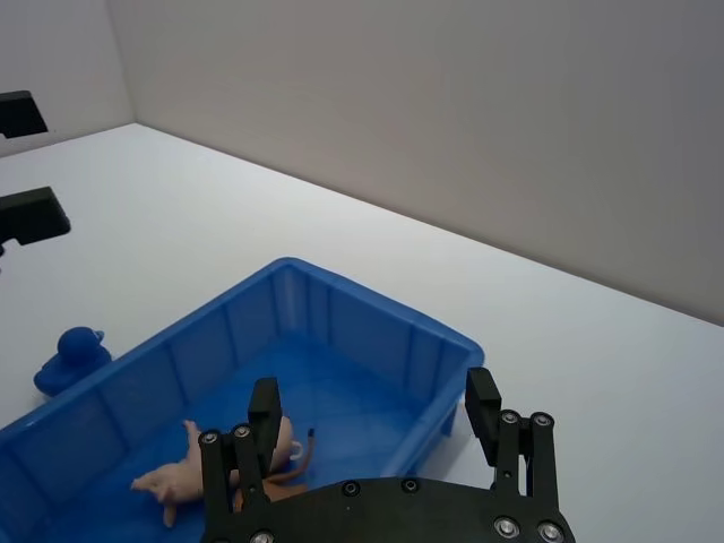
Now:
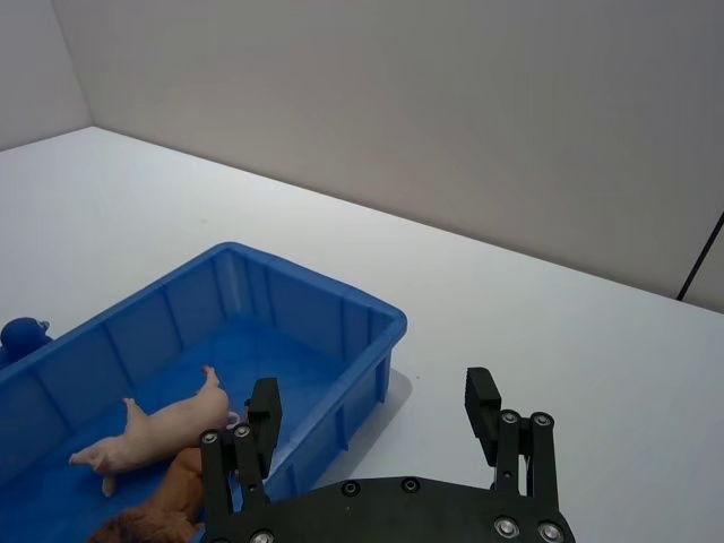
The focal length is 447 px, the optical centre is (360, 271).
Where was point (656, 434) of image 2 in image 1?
out of view
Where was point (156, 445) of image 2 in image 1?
hidden
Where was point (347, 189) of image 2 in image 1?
[398, 201]
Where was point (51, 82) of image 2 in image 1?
[100, 79]
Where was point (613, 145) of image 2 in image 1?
[698, 171]
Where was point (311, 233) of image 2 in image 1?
[362, 246]
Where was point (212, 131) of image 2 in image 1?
[258, 135]
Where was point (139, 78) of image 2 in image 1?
[188, 78]
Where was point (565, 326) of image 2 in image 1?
[636, 361]
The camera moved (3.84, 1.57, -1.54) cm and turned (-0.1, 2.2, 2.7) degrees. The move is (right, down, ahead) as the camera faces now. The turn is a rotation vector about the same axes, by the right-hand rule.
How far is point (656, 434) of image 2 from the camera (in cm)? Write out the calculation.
Match in image 1: out of view, so can't triangulate
Depth by eye ≈ 30.3 cm
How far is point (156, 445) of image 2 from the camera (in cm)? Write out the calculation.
Match in image 1: hidden, so can't triangulate
Depth by eye ≈ 26.7 cm
